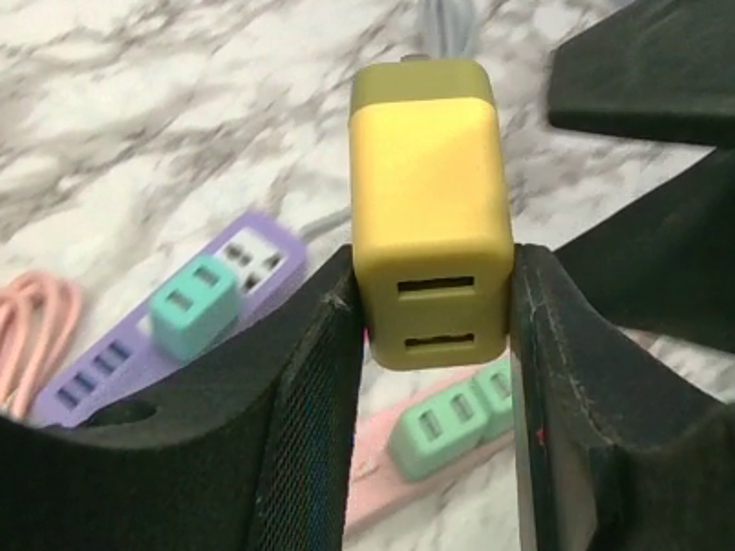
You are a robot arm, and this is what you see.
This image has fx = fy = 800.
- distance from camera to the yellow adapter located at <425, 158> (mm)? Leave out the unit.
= 132
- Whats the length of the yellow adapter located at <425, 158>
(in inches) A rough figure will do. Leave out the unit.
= 2
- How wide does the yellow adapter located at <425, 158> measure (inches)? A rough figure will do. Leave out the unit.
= 1
